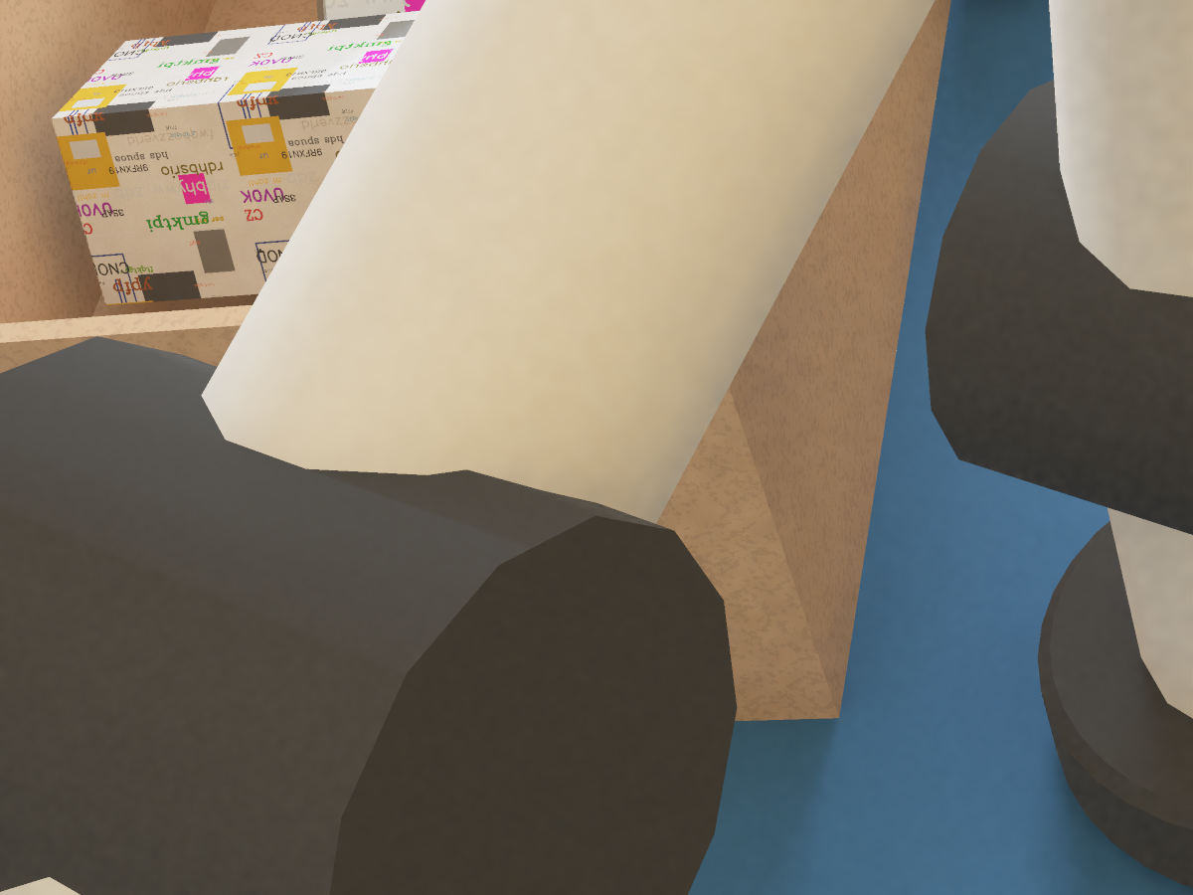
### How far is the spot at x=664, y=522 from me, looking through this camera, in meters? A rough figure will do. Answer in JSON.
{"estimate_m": 0.88}

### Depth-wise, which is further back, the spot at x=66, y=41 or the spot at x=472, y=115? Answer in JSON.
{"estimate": "spot at x=66, y=41"}

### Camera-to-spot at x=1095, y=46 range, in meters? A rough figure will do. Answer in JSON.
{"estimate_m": 0.72}

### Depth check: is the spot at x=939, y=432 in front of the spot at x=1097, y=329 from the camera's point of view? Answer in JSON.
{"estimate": false}

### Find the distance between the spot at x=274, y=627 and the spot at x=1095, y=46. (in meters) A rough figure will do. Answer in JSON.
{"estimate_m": 0.30}

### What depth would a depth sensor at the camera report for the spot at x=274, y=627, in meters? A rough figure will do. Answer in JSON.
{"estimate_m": 0.49}

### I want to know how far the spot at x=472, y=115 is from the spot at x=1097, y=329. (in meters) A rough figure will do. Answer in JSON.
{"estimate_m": 0.26}

